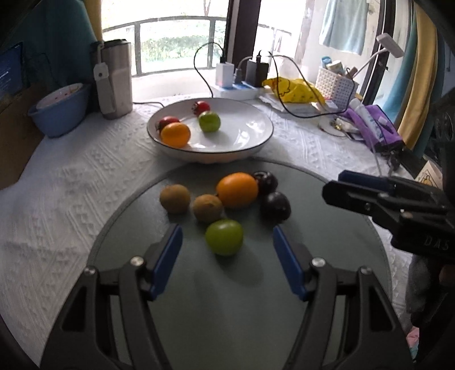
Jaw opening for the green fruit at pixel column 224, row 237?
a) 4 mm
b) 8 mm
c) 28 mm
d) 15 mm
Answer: c) 28 mm
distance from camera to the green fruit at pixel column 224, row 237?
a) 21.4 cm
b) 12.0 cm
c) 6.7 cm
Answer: b) 12.0 cm
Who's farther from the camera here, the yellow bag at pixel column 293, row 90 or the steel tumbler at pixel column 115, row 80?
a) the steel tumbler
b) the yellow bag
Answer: b) the yellow bag
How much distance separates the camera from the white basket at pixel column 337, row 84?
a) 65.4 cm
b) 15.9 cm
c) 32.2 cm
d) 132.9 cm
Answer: c) 32.2 cm
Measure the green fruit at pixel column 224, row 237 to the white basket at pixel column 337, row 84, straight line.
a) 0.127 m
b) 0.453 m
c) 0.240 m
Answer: b) 0.453 m
